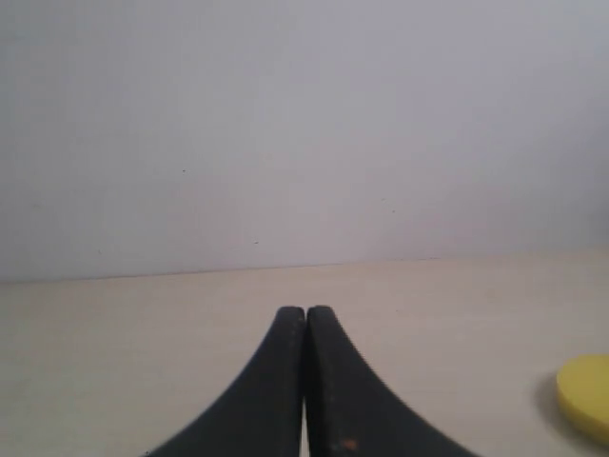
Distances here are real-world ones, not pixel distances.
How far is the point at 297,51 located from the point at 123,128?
273mm

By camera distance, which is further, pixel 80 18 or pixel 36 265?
pixel 36 265

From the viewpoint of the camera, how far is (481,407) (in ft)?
1.411

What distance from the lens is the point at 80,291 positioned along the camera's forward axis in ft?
2.371

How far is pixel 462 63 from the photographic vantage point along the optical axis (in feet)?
2.082

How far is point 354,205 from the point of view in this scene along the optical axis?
710 mm

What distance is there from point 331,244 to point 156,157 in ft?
0.966

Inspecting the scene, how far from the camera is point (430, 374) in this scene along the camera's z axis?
1.572 ft

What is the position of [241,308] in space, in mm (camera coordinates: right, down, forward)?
(-84, 133, 637)

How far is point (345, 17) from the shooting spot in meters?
0.616

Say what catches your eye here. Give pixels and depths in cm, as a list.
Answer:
- yellow disc (585,396): 39.0 cm

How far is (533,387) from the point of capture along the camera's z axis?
0.449 meters

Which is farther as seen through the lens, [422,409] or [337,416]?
[422,409]

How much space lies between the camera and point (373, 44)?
2.058 ft

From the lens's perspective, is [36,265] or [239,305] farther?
[36,265]

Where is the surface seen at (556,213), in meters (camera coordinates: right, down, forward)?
(0.381, 0.004, 0.714)

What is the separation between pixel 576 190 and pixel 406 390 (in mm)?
437

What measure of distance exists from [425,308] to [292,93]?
339 millimetres
